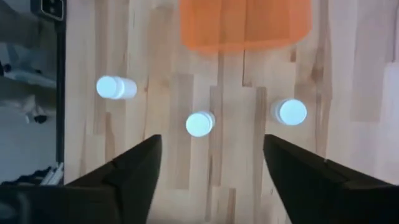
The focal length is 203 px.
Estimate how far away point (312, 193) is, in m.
0.070
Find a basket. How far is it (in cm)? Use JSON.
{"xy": [245, 23], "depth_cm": 35.3}
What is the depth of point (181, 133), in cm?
38.2
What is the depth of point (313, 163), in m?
0.072
